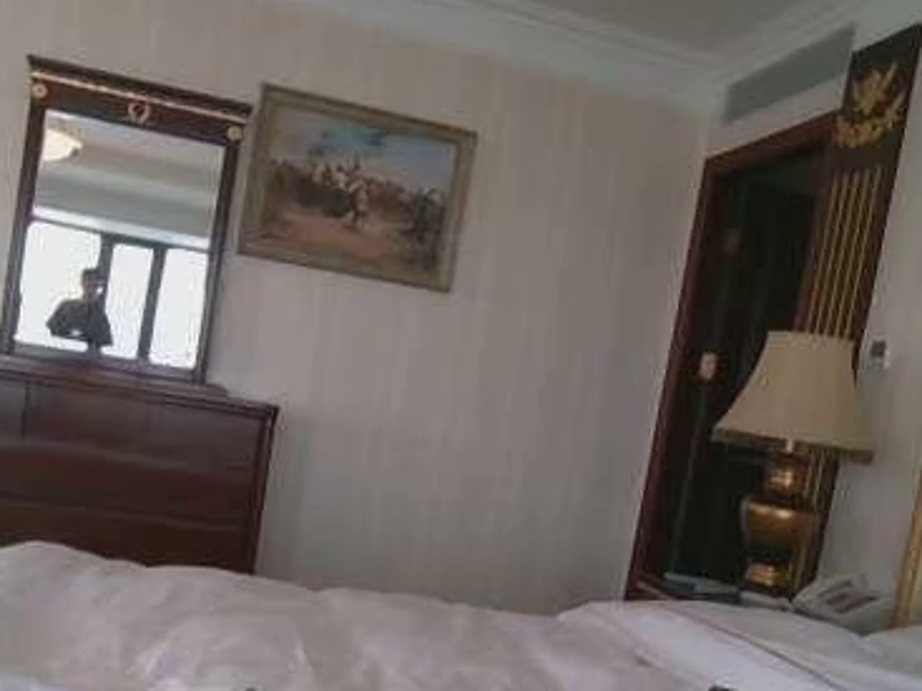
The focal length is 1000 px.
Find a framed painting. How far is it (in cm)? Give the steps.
Position in the image: (357, 192)
Edge pixels: (250, 168), (463, 208)
Size in the image = sqrt((463 - 250)^2 + (208 - 168)^2) = 217 px
Real size: about 78.6 cm
Depth = focal length * real size / size in the image = 1000 * 78.6 / 217 = 362.2 cm
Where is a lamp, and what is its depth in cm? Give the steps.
Position in the image: (797, 408)
Edge pixels: (744, 530), (846, 340)
Size in the image = sqrt((846 - 744)^2 + (530 - 340)^2) = 216 px
Real size: about 57.9 cm
Depth = focal length * real size / size in the image = 1000 * 57.9 / 216 = 268.1 cm
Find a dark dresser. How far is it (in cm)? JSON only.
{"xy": [6, 451], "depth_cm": 297.5}
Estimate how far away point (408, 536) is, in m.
3.817
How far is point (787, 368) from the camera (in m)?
2.650
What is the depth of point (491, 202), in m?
3.734
